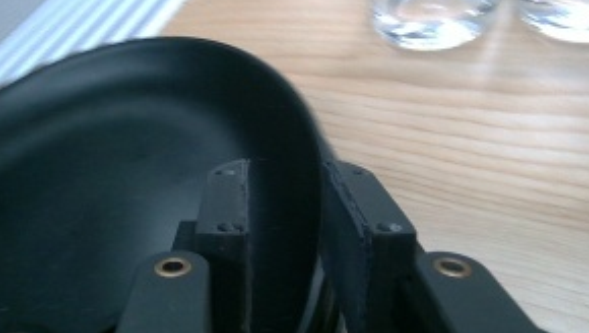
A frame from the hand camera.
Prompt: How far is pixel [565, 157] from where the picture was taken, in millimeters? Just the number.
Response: 184

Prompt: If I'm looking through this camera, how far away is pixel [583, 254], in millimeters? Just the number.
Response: 159

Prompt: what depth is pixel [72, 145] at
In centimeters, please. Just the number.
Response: 21.3

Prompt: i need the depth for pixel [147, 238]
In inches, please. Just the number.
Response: 7.2

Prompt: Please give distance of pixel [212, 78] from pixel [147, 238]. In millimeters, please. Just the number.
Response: 79

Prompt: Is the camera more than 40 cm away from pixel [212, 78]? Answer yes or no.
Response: No

